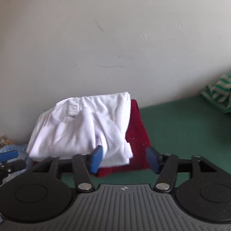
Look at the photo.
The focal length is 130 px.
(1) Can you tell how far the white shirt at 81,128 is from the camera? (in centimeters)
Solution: ~20.5 centimeters.
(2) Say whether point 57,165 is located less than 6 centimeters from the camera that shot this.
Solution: No.
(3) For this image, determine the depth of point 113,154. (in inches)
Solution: ~7.3 inches.
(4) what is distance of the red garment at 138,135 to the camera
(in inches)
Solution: ~8.0 inches.
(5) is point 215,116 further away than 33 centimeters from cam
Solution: No.
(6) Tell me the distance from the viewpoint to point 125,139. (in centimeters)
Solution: ~20.7 centimeters.
